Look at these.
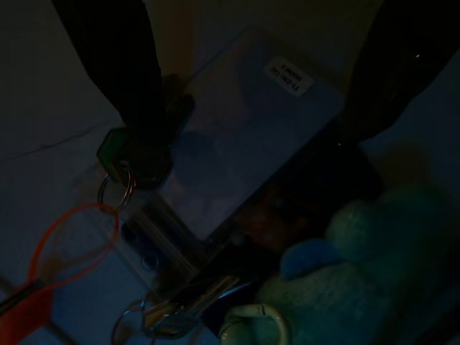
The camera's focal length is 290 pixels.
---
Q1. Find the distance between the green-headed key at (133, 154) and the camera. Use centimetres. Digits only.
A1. 10.1

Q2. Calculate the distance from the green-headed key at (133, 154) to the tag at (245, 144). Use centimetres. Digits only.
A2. 4.1

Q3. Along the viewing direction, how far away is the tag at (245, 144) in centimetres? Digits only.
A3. 10.6

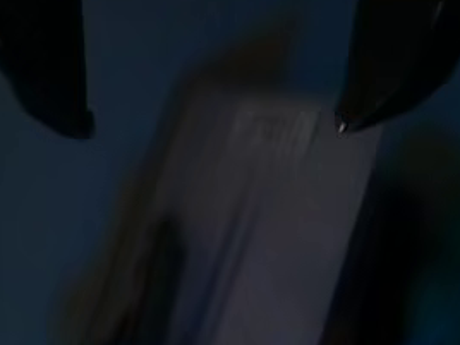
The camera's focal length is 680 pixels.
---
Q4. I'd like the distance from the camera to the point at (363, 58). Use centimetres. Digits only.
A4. 10.5

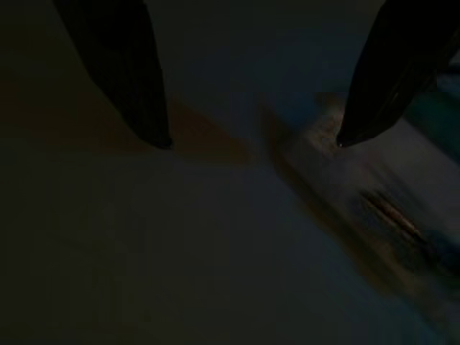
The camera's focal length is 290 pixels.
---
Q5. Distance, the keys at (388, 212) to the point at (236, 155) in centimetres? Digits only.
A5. 7.2

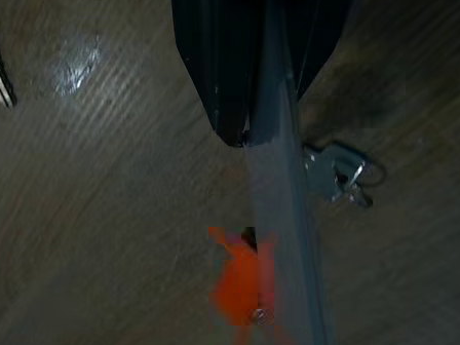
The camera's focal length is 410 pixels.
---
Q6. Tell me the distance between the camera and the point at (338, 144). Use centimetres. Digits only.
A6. 18.9

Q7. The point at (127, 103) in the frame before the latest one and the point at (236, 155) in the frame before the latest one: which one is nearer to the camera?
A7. point at (127, 103) in the frame before the latest one

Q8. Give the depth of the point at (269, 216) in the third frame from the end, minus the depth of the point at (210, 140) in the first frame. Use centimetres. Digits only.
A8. 7.6

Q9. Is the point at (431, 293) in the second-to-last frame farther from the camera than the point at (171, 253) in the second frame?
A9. no

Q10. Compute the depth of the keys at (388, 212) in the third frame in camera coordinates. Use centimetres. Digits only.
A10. 12.6

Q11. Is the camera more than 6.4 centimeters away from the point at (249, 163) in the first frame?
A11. yes

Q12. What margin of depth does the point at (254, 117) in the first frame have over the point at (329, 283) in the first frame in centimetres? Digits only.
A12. 2.3

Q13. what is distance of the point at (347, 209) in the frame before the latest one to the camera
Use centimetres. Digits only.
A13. 12.7

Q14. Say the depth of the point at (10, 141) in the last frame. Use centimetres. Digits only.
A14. 21.5

